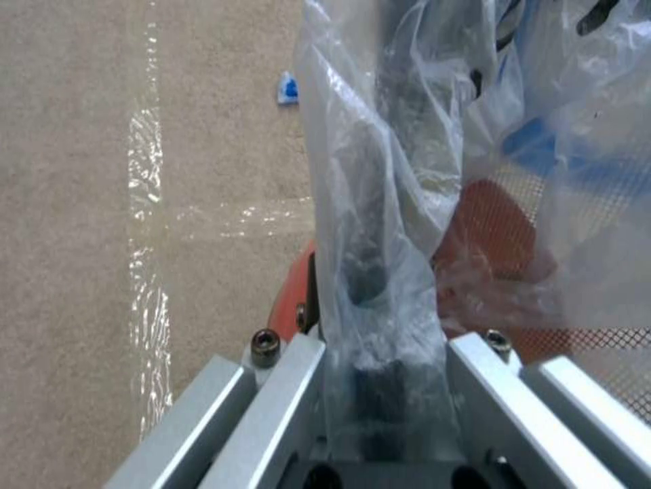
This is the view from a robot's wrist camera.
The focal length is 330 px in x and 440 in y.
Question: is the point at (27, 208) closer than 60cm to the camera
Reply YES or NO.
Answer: YES

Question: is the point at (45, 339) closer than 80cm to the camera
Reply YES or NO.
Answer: YES

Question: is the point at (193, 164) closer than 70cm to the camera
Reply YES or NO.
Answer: YES

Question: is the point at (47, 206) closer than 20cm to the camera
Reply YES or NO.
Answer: NO

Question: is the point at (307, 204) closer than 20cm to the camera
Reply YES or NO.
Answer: NO

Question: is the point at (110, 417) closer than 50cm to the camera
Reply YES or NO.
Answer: YES

